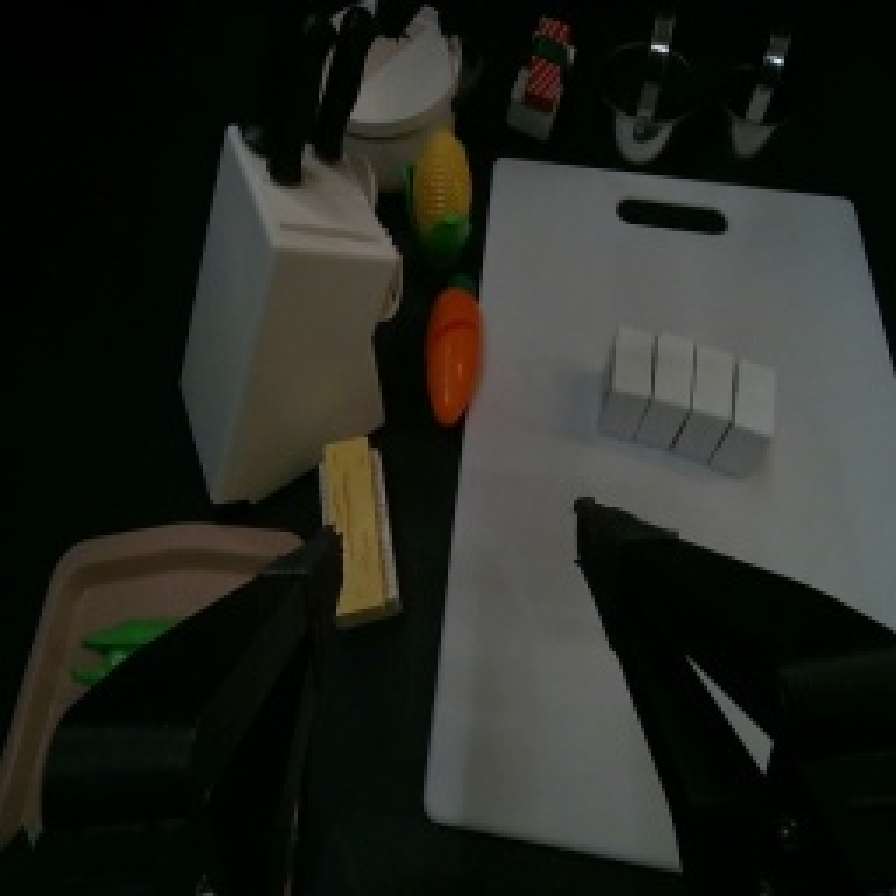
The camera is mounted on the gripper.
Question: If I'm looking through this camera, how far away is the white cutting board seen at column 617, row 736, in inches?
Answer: 11 inches.

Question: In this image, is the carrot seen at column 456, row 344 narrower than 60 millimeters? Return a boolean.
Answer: True

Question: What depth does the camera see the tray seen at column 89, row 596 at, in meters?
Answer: I'd estimate 0.30 meters.

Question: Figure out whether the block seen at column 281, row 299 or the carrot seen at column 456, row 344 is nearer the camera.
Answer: The block is nearer the lens.

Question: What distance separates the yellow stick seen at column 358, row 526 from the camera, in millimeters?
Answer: Its depth is about 282 millimeters.

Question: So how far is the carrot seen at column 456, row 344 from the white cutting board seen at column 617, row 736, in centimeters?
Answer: approx 18 centimeters

